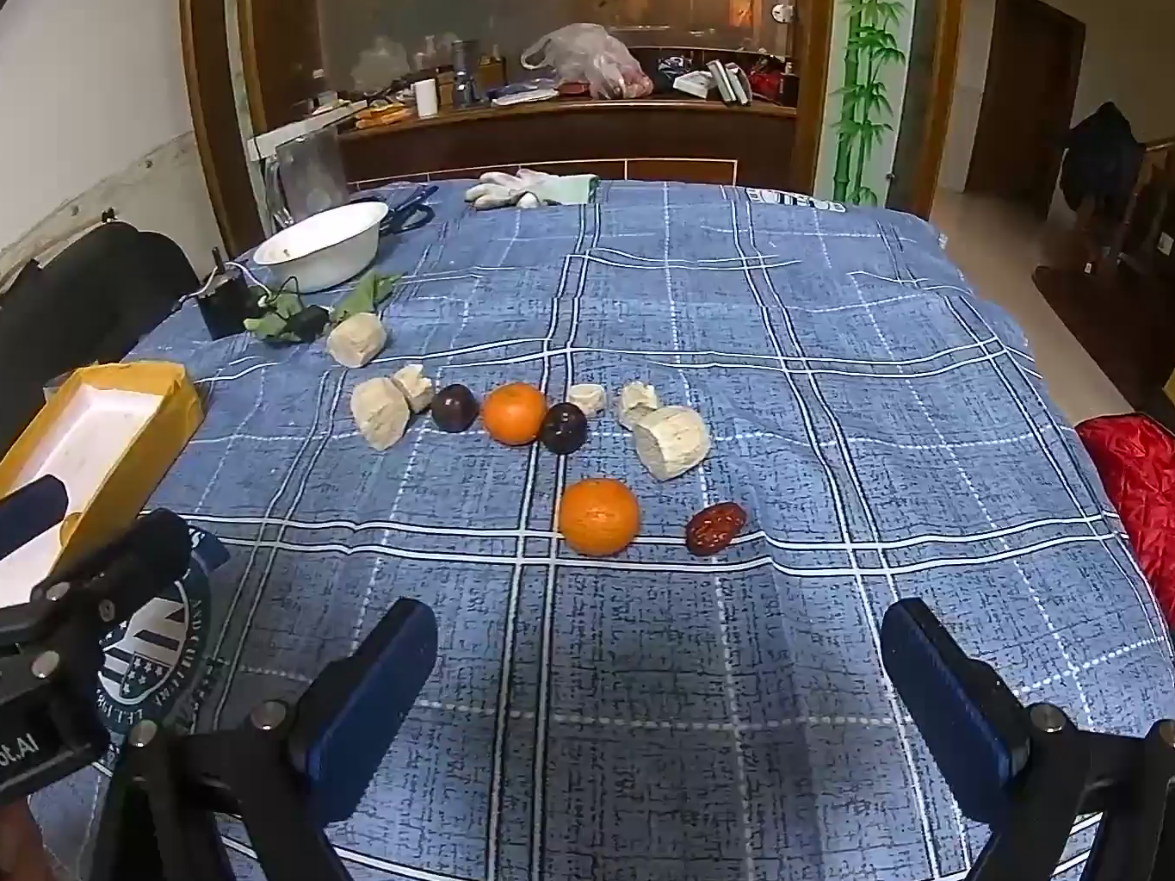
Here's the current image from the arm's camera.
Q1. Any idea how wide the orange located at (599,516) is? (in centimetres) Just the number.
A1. 4

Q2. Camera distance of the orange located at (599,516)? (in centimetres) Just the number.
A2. 22

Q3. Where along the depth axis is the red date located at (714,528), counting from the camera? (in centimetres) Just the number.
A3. 23

